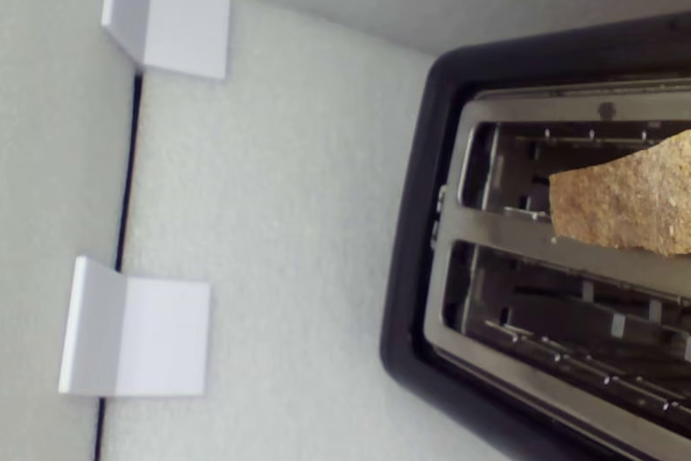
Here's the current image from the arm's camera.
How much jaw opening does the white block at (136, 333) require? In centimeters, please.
The white block at (136, 333): about 8.7 cm.
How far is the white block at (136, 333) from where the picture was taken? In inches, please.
It's 15.8 in away.
